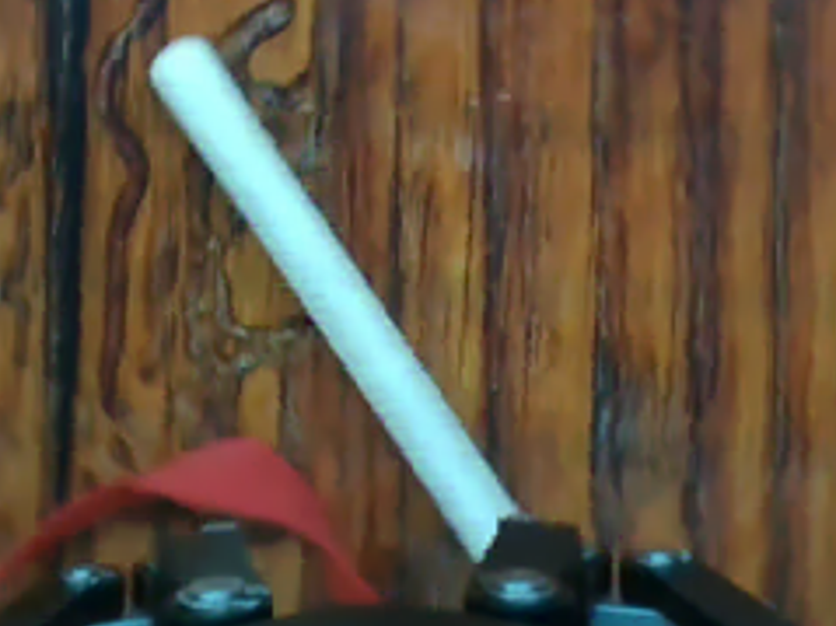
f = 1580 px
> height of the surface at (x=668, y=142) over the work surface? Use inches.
0.0 inches
